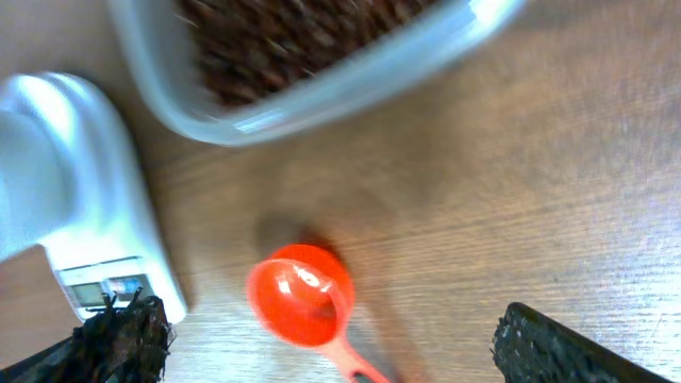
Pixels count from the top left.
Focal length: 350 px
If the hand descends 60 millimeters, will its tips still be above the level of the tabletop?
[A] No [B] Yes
B
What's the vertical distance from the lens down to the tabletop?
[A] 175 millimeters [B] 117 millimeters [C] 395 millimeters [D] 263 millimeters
A
